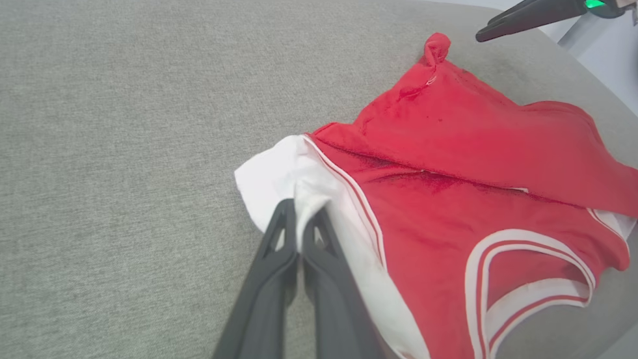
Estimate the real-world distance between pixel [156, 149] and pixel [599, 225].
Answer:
They're about 38.7 cm apart.
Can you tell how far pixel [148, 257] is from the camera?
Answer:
18.2 cm from the camera.
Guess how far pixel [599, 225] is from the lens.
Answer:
It's 29.1 cm away.
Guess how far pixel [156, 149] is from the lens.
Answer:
Around 21.9 cm.
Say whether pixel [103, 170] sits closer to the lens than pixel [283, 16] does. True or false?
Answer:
true
